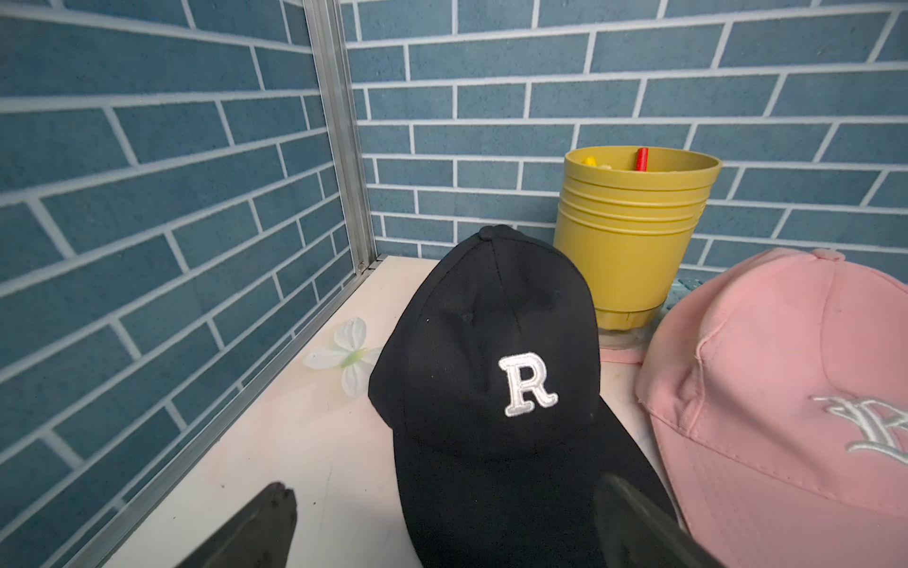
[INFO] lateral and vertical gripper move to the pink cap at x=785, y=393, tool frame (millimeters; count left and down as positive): -209, 44
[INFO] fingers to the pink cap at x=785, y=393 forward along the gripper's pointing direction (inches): 3.5
